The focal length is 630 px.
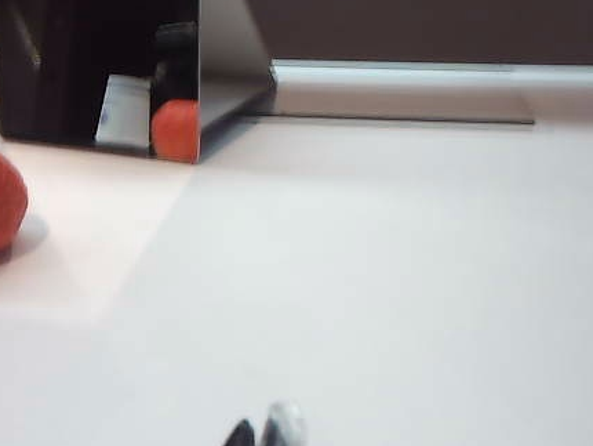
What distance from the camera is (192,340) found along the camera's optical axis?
1.145 ft

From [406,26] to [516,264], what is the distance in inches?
14.75

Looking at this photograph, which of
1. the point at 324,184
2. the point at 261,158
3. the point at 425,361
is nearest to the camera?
the point at 425,361

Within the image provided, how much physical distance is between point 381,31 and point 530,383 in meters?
0.48

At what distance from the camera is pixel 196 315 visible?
14.47 inches

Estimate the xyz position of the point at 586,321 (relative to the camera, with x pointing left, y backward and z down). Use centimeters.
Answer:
(-16.6, -35.7, 5.6)

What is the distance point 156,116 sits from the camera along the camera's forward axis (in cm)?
53.5

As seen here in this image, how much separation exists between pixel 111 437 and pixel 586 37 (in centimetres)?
62.9

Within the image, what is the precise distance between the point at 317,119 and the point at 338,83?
0.368ft

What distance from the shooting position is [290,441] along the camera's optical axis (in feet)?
0.96

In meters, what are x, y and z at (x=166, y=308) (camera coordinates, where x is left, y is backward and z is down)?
(0.076, -0.373, 0.050)

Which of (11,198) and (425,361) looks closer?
(425,361)

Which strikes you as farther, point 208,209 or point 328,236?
point 208,209

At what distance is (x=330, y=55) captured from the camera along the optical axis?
2.344 feet

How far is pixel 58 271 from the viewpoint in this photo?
0.41m

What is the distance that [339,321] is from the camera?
36.0 cm

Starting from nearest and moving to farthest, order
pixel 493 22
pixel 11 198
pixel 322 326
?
pixel 322 326 → pixel 11 198 → pixel 493 22

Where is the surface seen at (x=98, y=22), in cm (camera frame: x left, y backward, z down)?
(16.7, -52.9, -16.9)

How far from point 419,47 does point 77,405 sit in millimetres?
540

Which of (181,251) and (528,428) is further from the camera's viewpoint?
(181,251)

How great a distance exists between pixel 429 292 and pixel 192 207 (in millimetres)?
191

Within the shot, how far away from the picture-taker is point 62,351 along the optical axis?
34.5cm

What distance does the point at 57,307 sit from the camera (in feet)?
1.23
